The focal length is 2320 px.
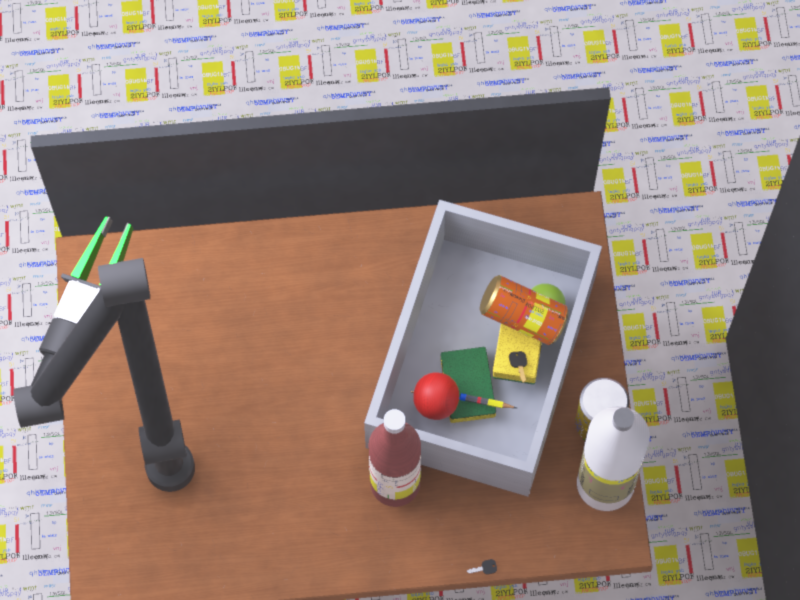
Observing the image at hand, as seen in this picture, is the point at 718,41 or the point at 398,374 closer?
the point at 398,374

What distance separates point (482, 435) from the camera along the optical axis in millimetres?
3559

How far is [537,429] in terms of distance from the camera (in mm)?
3439

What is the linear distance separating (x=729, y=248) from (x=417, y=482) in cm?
126.7

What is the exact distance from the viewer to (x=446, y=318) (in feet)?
11.91

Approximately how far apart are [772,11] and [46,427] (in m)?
1.68

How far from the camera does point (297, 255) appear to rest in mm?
3673

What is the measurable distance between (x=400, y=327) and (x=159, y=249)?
43.9 cm

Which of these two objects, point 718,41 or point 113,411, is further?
point 718,41

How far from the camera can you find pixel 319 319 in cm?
363.3

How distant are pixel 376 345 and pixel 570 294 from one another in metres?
0.32

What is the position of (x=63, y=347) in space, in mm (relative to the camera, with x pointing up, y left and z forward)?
(-66, 466, 3208)

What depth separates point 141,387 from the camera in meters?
3.29

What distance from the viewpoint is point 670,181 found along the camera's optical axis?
456.7 centimetres

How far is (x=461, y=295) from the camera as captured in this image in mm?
3644

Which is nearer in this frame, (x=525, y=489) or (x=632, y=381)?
(x=525, y=489)

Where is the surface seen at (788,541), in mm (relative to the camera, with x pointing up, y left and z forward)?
(-416, -669, 3990)
